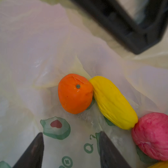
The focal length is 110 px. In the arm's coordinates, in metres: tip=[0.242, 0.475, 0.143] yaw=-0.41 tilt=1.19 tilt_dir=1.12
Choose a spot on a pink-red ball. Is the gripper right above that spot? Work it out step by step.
Pink-red ball: at (155, 136)
Going straight down, the gripper lands at: (62, 158)
Error right in the image ~ 0.142 m
Error up in the image ~ 0.020 m
Image right, in the arm's axes = (cos(yaw), sin(yaw)) = (cos(-0.41), sin(-0.41)) = (0.917, -0.399)
Image up, in the arm's axes = (-sin(yaw), cos(yaw)) = (0.399, 0.917)
Move = error right * image right + error up * image up = 0.142 * (0.917, -0.399) + 0.020 * (0.399, 0.917) = (0.138, -0.038) m
New position = tip + move = (0.242, 0.475) + (0.138, -0.038) = (0.380, 0.437) m
Length of the move = sqrt(0.138**2 + (-0.038)**2) = 0.143 m
Lined up (within 0.02 m)? 0.143 >= 0.02, so no
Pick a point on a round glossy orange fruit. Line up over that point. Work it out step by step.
Round glossy orange fruit: at (74, 93)
Going straight down, the gripper lands at: (62, 158)
Error right in the image ~ 0.017 m
Error up in the image ~ 0.084 m
Image right, in the arm's axes = (cos(yaw), sin(yaw)) = (cos(-0.41), sin(-0.41)) = (0.917, -0.399)
Image up, in the arm's axes = (-sin(yaw), cos(yaw)) = (0.399, 0.917)
Move = error right * image right + error up * image up = 0.017 * (0.917, -0.399) + 0.084 * (0.399, 0.917) = (0.049, 0.070) m
New position = tip + move = (0.242, 0.475) + (0.049, 0.070) = (0.291, 0.545) m
Length of the move = sqrt(0.049**2 + 0.070**2) = 0.085 m
Lined up already (within 0.02 m)? 0.085 >= 0.02, so no
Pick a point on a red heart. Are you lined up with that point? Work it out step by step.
Red heart: at (56, 123)
Going straight down, the gripper lands at: (62, 158)
Error right in the image ~ -0.015 m
Error up in the image ~ 0.054 m
Image right, in the arm's axes = (cos(yaw), sin(yaw)) = (cos(-0.41), sin(-0.41)) = (0.917, -0.399)
Image up, in the arm's axes = (-sin(yaw), cos(yaw)) = (0.399, 0.917)
Move = error right * image right + error up * image up = -0.015 * (0.917, -0.399) + 0.054 * (0.399, 0.917) = (0.008, 0.056) m
New position = tip + move = (0.242, 0.475) + (0.008, 0.056) = (0.250, 0.531) m
Length of the move = sqrt(0.008**2 + 0.056**2) = 0.057 m
Lined up (within 0.02 m)? 0.057 >= 0.02, so no
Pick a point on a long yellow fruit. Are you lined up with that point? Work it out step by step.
Long yellow fruit: at (113, 101)
Going straight down, the gripper lands at: (62, 158)
Error right in the image ~ 0.093 m
Error up in the image ~ 0.079 m
Image right, in the arm's axes = (cos(yaw), sin(yaw)) = (cos(-0.41), sin(-0.41)) = (0.917, -0.399)
Image up, in the arm's axes = (-sin(yaw), cos(yaw)) = (0.399, 0.917)
Move = error right * image right + error up * image up = 0.093 * (0.917, -0.399) + 0.079 * (0.399, 0.917) = (0.117, 0.035) m
New position = tip + move = (0.242, 0.475) + (0.117, 0.035) = (0.359, 0.510) m
Length of the move = sqrt(0.117**2 + 0.035**2) = 0.122 m
Lined up (within 0.02 m)? 0.122 >= 0.02, so no
